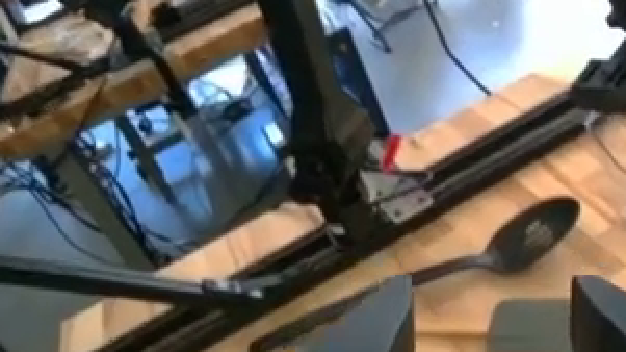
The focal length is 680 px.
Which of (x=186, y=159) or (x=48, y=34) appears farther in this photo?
(x=186, y=159)

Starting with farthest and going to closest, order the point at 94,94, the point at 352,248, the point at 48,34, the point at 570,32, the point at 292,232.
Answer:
the point at 570,32 → the point at 48,34 → the point at 94,94 → the point at 292,232 → the point at 352,248

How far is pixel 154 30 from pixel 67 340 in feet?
3.35

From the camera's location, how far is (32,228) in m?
1.87

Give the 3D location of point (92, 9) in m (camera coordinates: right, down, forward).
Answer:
(-0.507, -0.392, 1.734)

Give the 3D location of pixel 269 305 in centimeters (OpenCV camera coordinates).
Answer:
(-4.3, 13.4, 72.2)

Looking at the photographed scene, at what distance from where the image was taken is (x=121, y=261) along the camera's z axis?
184.0cm

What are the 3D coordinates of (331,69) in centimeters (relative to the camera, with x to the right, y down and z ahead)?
(2.0, -9.9, 64.4)

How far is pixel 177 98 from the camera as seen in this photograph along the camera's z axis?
1.62 meters

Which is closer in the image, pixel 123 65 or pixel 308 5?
pixel 308 5

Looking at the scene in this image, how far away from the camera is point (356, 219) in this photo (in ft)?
2.36

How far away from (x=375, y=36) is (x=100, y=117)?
2020 mm

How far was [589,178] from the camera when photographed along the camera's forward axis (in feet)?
2.23

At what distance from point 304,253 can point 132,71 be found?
100.4cm

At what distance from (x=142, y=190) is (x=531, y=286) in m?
2.40

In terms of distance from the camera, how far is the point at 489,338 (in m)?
0.56

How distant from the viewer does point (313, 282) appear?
2.385 ft

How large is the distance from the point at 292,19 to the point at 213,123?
2.34m

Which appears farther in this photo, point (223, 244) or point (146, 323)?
point (223, 244)

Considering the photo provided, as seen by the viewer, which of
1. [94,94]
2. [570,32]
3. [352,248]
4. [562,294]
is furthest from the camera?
[570,32]

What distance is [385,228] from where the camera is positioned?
73.0 cm

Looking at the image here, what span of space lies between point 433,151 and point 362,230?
0.569ft

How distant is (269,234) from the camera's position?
84.7 cm
